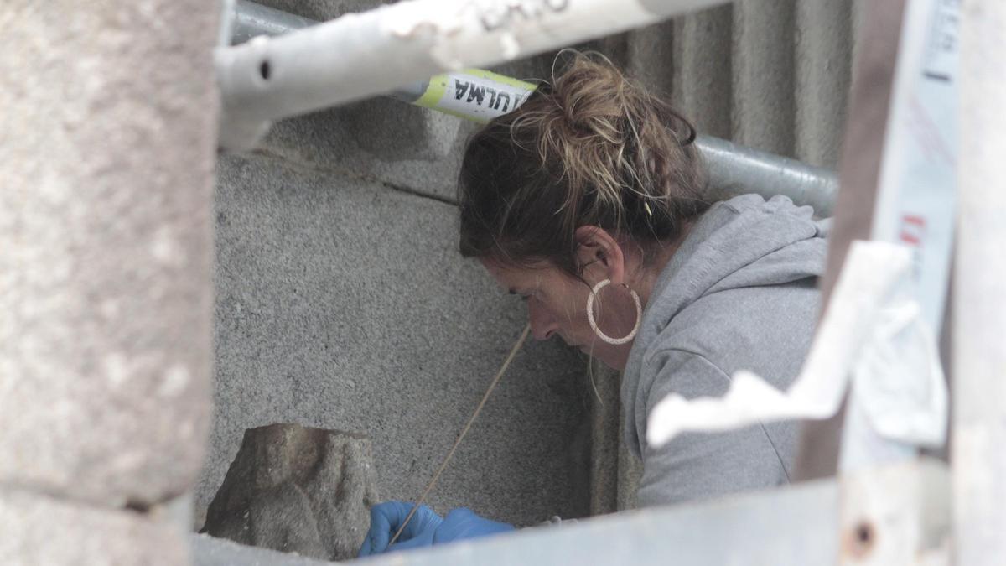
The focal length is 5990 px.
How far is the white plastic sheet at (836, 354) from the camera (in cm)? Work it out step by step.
Opposite edges: (648, 416), (946, 416)
Actual span ≈ 14.9 cm
Span in pixels = 946 - 648 = 298 px
Depth = focal length · actual span / span in pixels = 5990 · 14.9 / 298 = 299.5 cm
